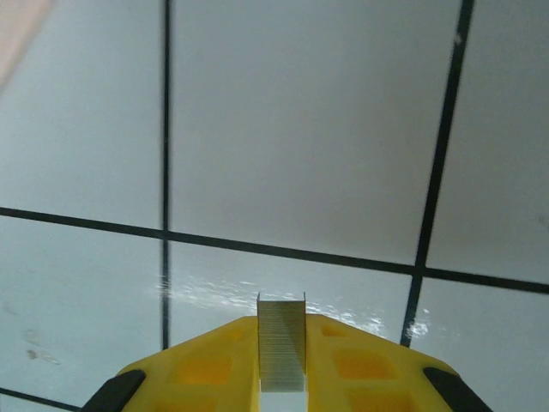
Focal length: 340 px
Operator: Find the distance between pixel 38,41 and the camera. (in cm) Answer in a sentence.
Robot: The camera depth at pixel 38,41 is 13.4 cm.
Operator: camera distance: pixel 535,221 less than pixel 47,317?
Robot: Yes.
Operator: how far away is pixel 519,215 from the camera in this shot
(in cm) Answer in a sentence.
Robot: Pixel 519,215 sits 11.3 cm from the camera.
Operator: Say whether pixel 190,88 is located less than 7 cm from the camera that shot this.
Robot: No.
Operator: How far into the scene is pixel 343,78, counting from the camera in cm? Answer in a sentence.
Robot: The distance from the camera to pixel 343,78 is 11.5 cm.
